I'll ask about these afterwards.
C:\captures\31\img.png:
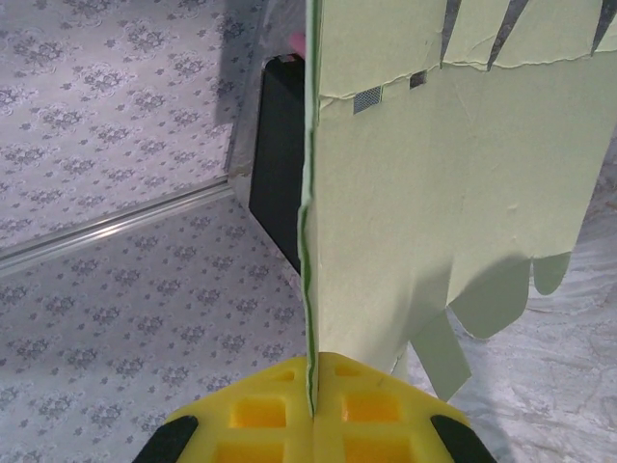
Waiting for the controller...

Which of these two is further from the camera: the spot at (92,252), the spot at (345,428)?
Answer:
spot at (92,252)
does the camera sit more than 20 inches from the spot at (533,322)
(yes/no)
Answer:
No.
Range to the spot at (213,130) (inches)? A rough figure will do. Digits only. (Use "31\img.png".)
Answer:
30
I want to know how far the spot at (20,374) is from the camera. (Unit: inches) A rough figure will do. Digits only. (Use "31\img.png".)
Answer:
26
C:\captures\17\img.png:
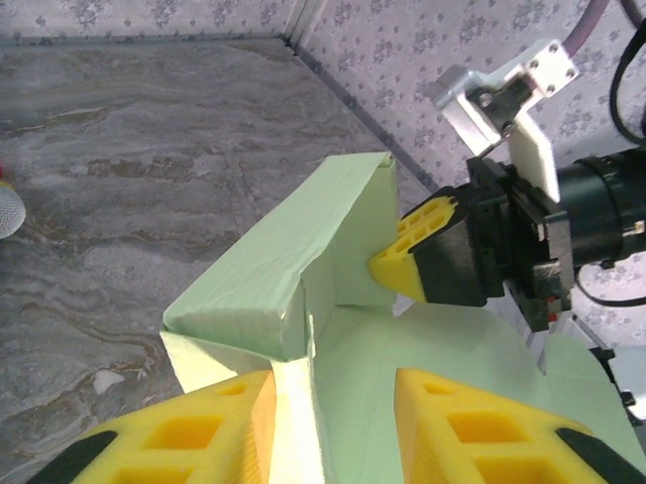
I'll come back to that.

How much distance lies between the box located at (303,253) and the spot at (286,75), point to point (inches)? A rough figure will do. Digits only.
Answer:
28
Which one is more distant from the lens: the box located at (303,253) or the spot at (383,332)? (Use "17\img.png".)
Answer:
spot at (383,332)
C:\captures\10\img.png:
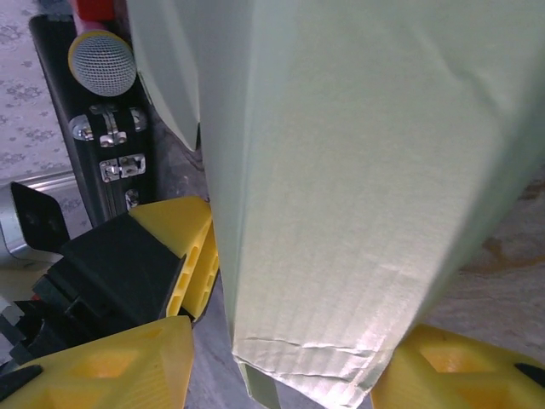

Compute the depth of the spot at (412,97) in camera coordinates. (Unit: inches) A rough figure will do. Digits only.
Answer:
2
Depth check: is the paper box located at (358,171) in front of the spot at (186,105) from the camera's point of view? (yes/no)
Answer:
Yes.
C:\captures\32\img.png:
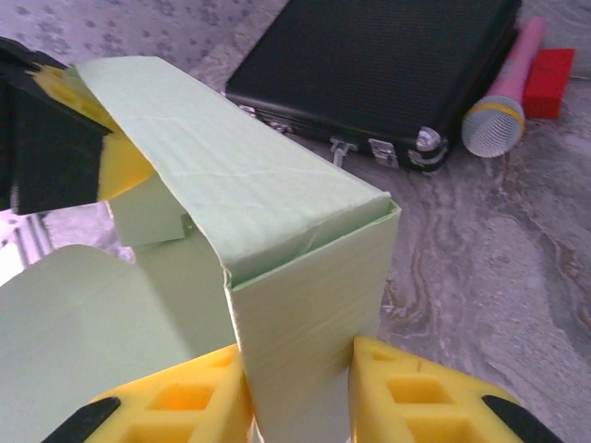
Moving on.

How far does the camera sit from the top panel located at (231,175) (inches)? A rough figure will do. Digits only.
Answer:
3
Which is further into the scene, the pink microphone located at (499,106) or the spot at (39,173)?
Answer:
pink microphone located at (499,106)
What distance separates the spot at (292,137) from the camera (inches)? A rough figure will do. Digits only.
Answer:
19
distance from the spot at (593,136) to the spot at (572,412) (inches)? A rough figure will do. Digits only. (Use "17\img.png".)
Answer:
22
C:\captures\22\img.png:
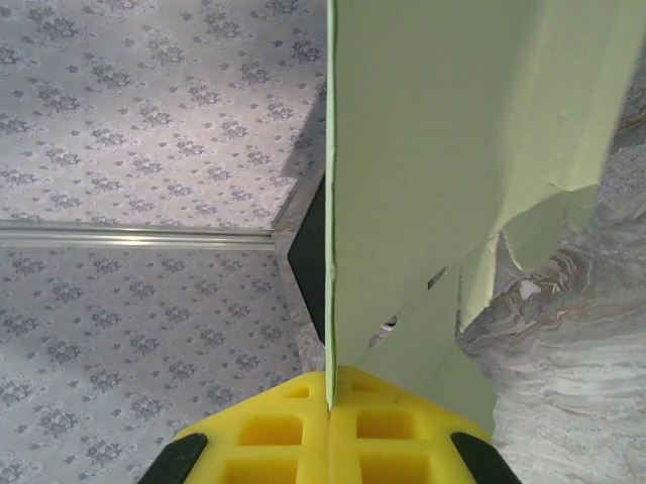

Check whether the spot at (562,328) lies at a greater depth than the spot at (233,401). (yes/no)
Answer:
No.
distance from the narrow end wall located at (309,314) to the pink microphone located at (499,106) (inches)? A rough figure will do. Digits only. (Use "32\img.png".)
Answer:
13
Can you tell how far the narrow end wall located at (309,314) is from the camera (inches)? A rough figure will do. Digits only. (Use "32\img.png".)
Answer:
3
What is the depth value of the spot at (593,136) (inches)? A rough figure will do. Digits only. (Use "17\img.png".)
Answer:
24
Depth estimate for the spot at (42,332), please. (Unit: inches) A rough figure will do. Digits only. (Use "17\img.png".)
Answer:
13
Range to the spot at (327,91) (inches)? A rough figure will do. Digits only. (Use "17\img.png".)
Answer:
31
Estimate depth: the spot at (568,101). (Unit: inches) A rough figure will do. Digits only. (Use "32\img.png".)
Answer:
14
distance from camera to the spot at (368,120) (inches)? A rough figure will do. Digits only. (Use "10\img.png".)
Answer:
2
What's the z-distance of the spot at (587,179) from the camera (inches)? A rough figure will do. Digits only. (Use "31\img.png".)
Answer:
11
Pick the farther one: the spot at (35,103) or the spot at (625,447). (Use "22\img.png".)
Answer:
spot at (35,103)
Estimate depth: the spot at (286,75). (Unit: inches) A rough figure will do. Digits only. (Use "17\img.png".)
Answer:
29
